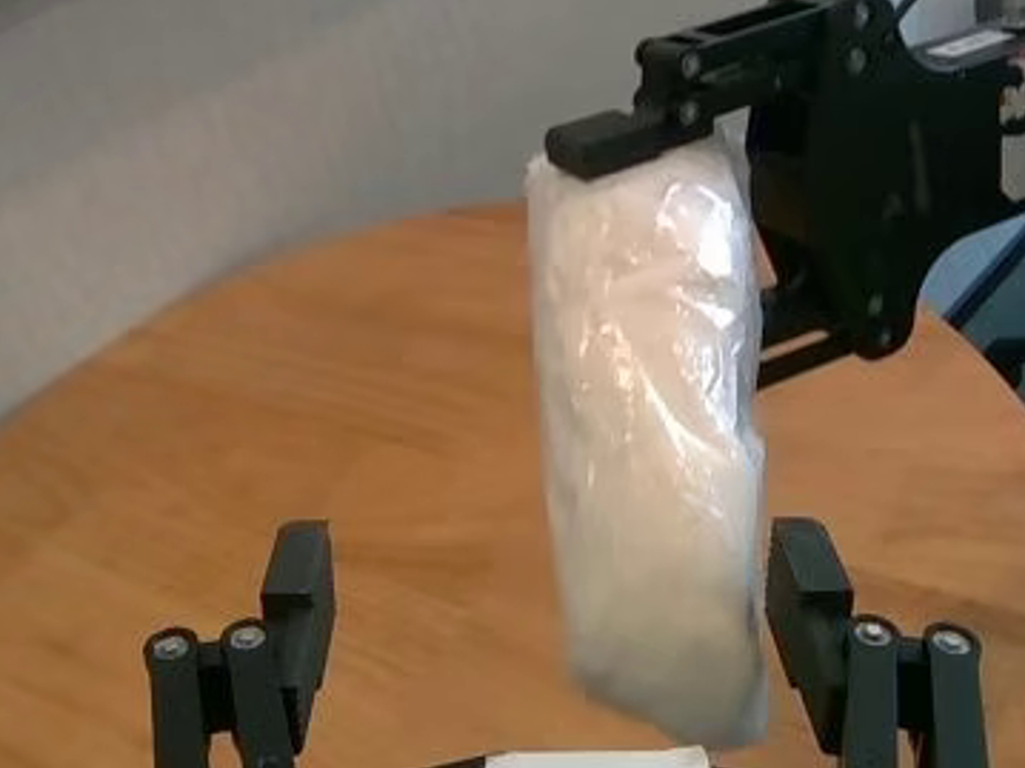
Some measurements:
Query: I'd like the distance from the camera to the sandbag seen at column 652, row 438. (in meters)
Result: It's about 0.190 m away.
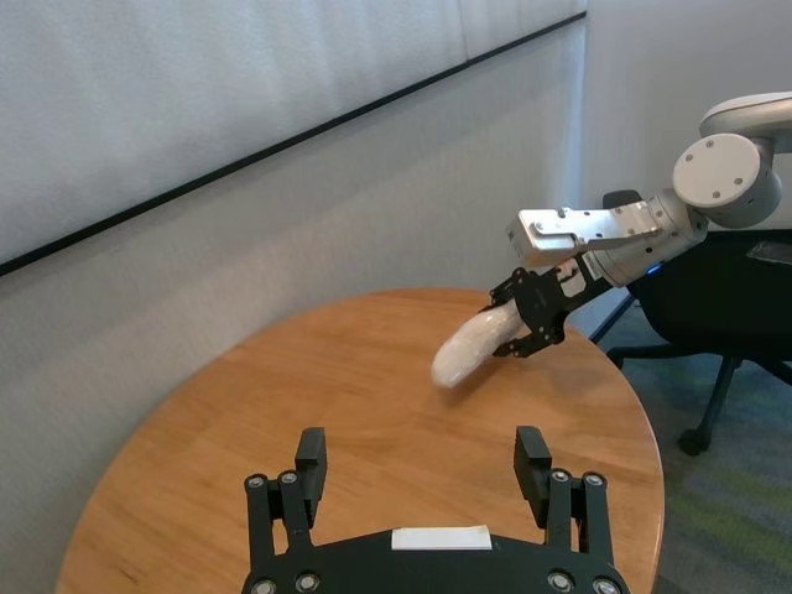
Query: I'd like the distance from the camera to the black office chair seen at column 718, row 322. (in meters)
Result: It's about 0.985 m away.
